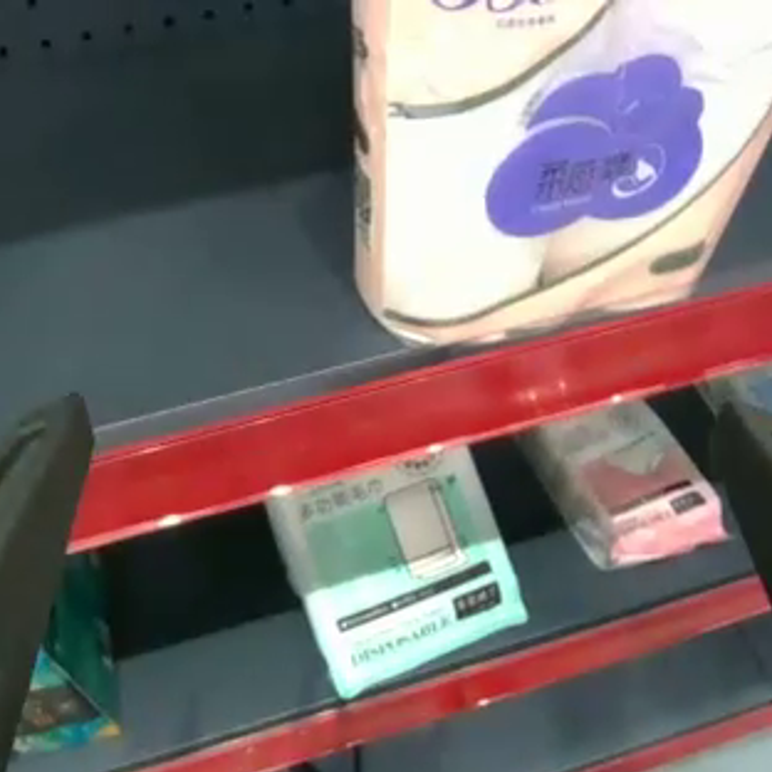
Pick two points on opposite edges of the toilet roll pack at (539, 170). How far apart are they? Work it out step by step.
True size: about 15.0 cm
Edges: (357, 170), (753, 170)
Size in pixels = 753 - 357 = 396 px
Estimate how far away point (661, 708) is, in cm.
105.4
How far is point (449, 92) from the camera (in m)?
0.249
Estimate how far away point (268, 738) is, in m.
0.643
